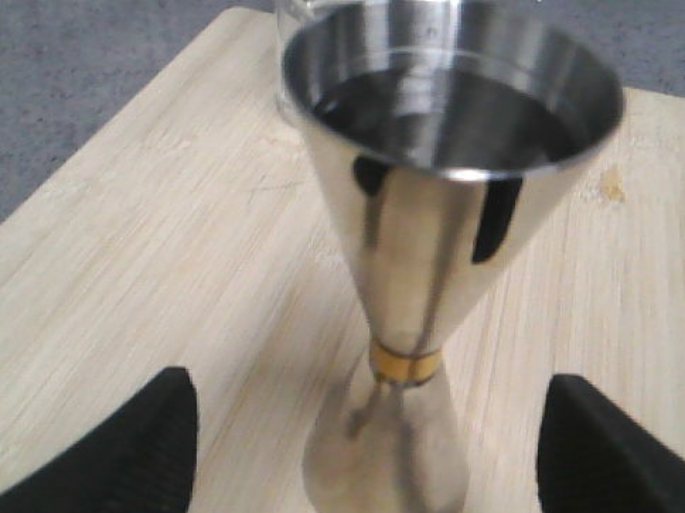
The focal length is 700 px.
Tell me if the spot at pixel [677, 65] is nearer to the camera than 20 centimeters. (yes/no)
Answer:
No
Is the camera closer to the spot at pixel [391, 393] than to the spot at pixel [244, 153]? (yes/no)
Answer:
Yes
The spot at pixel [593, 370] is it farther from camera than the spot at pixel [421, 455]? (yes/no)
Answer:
Yes
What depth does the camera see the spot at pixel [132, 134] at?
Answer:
From where the picture was taken, the spot at pixel [132, 134] is about 27.1 centimeters away.
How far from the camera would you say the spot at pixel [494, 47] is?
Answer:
Relative to the camera, the spot at pixel [494, 47] sits at a depth of 11.2 centimeters.
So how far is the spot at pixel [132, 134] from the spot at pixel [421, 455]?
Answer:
From the spot at pixel [132, 134] to the spot at pixel [421, 455] it is 17.2 centimeters.
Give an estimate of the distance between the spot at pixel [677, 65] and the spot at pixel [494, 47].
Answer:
The spot at pixel [677, 65] and the spot at pixel [494, 47] are 31.3 centimeters apart.
